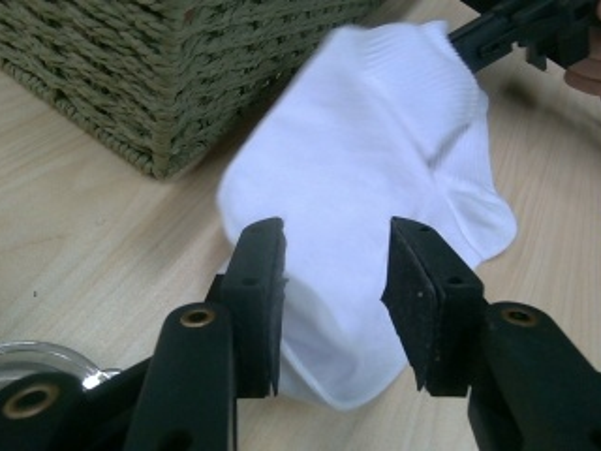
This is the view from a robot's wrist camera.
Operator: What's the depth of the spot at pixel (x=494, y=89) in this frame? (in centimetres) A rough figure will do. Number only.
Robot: 33
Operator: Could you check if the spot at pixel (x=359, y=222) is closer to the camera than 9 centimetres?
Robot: no
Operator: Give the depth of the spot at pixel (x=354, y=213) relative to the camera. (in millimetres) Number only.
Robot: 185
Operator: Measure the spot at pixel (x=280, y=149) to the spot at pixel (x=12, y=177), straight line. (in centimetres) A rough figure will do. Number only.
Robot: 11
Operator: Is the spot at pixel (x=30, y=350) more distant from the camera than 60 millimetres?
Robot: yes
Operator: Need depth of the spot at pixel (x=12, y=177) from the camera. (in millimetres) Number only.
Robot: 158
